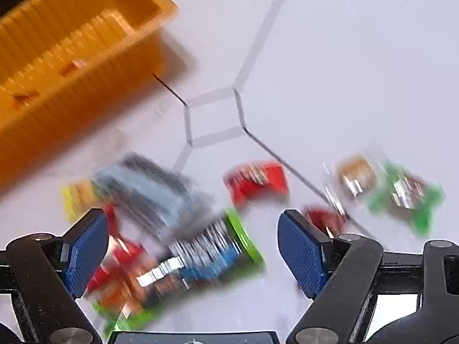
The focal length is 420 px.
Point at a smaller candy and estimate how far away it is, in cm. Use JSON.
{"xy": [261, 178], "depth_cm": 27.1}
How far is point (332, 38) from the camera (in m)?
0.357
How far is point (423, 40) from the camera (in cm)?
31.8
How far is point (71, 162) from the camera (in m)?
0.370
